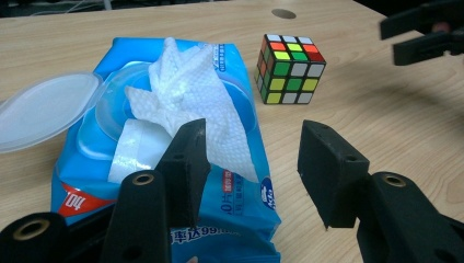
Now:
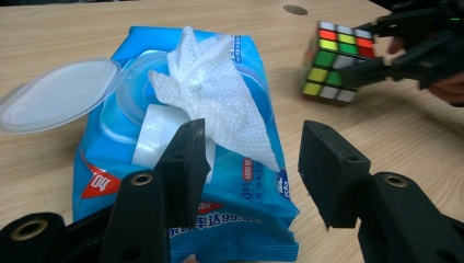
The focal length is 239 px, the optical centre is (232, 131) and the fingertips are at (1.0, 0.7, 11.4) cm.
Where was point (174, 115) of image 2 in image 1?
[152, 130]
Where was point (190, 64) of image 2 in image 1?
[171, 76]
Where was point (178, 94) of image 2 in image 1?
[156, 109]
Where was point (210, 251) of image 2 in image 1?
out of view
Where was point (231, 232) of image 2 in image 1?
[211, 245]
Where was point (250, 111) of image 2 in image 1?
[231, 121]
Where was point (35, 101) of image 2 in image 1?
[14, 118]
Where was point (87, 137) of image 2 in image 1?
[63, 155]
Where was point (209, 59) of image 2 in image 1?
[191, 70]
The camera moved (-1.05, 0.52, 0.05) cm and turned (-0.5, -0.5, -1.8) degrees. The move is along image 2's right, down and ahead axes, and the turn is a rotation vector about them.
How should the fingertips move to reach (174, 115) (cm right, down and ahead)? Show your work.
Match in image 1: (152, 130)
Lens distortion: small
Without the rotation = (152, 130) rotated by (0.5, 0.5, 1.8) degrees = (154, 125)
Parallax in x = 154 - 174 = -20 px
Pixels from centre = 154 - 232 = -78 px
Depth = (focal length × move right - pixels from centre × move ahead) / parallax = (239 × (-1.05) - (-78) × 0.05) / (-20) = (-250.95 - (-3.9)) / (-20) = -247.05 / (-20) = 12.4 cm
Right of the camera = (x - centre x) × depth / focal length = (174 - 232) × 12.4 / 239 = -3.0 cm
Down from the camera = (y - centre y) × depth / focal length = (115 - 131) × 12.4 / 239 = -0.8 cm
From the fingertips = (right, down, depth) - fingertips = (-3.0, -0.8, 12.4) - (1.0, 0.7, 11.4) = (-4.0, -1.5, 1.0) cm
Would the fingertips close on that exact spot? maybe
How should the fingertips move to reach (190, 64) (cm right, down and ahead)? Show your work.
Match in image 1: (171, 76)
Lens distortion: small
Without the rotation = (171, 76) rotated by (0.5, 0.5, 1.8) degrees = (175, 72)
Parallax in x = 175 - 190 = -15 px
Pixels from centre = 175 - 232 = -57 px
Depth = (focal length × move right - pixels from centre × move ahead) / parallax = (239 × (-1.05) - (-57) × 0.05) / (-15) = (-250.95 - (-2.85)) / (-15) = -248.1 / (-15) = 16.5 cm
Right of the camera = (x - centre x) × depth / focal length = (190 - 232) × 16.5 / 239 = -2.9 cm
Down from the camera = (y - centre y) × depth / focal length = (64 - 131) × 16.5 / 239 = -4.6 cm
From the fingertips = (right, down, depth) - fingertips = (-2.9, -4.6, 16.5) - (1.0, 0.7, 11.4) = (-3.9, -5.3, 5.1) cm
Would the fingertips close on that exact spot? no
